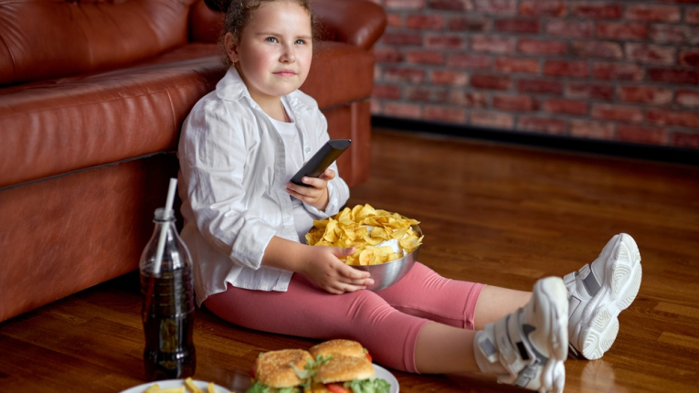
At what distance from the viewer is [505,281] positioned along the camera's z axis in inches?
64.7

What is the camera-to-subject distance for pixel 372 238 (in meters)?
1.30

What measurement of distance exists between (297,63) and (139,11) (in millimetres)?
892

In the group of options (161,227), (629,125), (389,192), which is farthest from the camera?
(629,125)

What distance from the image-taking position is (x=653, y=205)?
88.7 inches

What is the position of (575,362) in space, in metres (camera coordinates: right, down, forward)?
(0.40, 0.30, 1.27)

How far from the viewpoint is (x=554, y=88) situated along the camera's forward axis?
9.57 feet

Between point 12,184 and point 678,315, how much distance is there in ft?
4.27

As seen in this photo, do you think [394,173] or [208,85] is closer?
[208,85]

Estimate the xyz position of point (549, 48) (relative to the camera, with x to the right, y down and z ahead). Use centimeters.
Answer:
(81, -60, 288)

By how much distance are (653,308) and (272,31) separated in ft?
3.20

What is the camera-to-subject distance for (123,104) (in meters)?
1.31

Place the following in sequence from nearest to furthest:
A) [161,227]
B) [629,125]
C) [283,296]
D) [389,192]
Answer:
[161,227]
[283,296]
[389,192]
[629,125]

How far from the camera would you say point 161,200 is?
4.90 feet

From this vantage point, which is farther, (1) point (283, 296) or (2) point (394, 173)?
(2) point (394, 173)

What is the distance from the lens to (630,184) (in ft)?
8.14

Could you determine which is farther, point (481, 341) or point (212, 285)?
point (212, 285)

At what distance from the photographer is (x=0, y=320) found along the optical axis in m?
1.25

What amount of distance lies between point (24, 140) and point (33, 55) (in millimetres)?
633

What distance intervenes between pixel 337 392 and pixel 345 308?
23 centimetres

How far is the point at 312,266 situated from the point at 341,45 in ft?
3.03

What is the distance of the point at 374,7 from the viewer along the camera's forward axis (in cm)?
212

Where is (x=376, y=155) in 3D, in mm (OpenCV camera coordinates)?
(110, -163, 2848)
